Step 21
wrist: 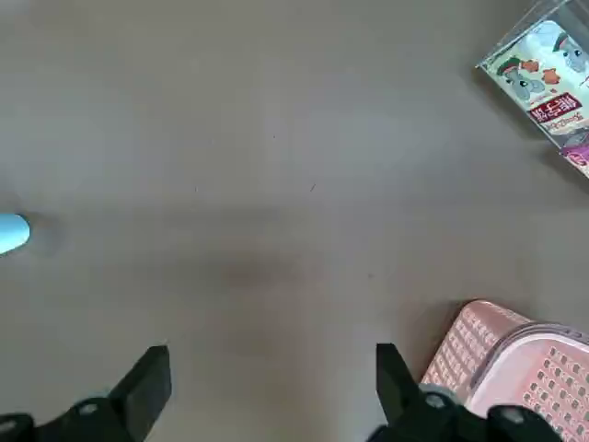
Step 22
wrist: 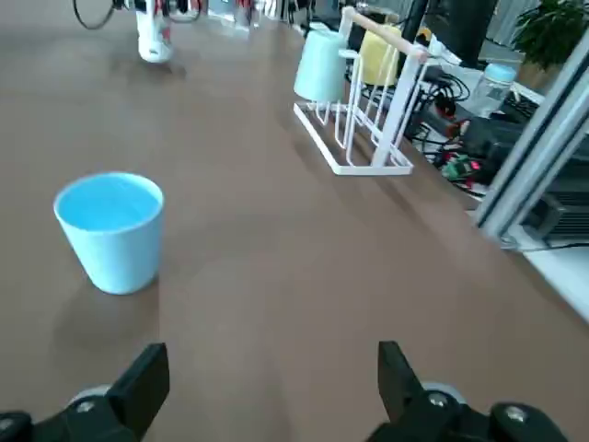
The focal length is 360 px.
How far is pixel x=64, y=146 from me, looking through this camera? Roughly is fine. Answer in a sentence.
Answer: The estimated depth of pixel x=64, y=146 from the camera is 462 mm.
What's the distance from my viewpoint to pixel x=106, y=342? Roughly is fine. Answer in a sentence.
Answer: Pixel x=106, y=342 appears at a camera distance of 279 mm.
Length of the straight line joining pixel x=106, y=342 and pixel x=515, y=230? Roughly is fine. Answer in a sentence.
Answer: Taking depth into account, pixel x=106, y=342 and pixel x=515, y=230 are 508 mm apart.
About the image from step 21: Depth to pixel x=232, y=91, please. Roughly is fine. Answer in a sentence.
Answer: The image puts pixel x=232, y=91 at a depth of 561 mm.
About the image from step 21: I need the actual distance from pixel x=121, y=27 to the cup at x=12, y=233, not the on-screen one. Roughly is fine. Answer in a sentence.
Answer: A string stretched from pixel x=121, y=27 to the cup at x=12, y=233 would measure 374 mm.
